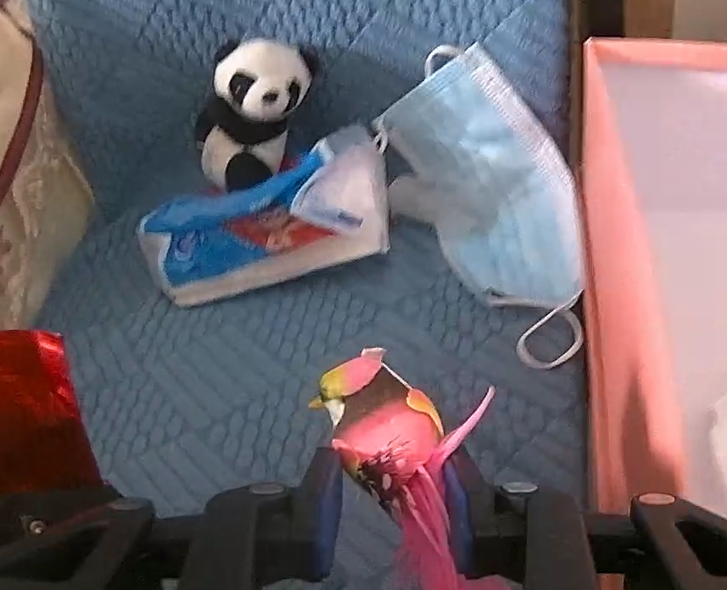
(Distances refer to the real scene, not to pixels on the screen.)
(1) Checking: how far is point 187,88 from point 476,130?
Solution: In the real scene, point 187,88 and point 476,130 are separated by 18.3 cm, point to point.
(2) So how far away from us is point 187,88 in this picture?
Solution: Relative to the camera, point 187,88 sits at a depth of 37.7 cm.
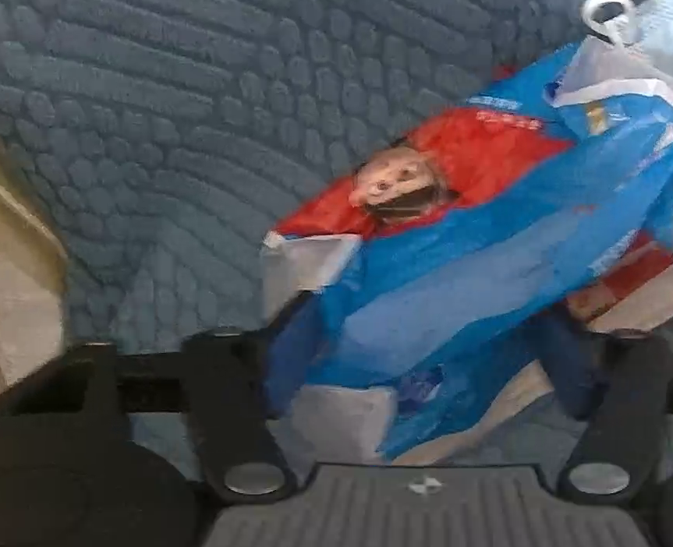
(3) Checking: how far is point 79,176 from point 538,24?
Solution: In the real scene, point 79,176 and point 538,24 are separated by 15.9 cm, point to point.
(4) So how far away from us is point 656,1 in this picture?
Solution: Relative to the camera, point 656,1 sits at a depth of 15.4 cm.
